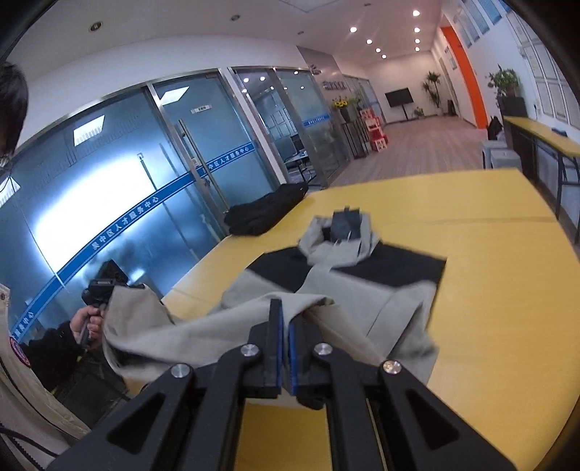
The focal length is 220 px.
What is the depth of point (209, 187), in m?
1.899
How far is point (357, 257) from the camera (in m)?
0.525
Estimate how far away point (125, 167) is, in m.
1.356
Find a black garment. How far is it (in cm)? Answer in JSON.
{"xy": [254, 218], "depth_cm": 95.6}
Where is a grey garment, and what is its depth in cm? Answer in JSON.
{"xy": [319, 250], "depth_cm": 60.0}
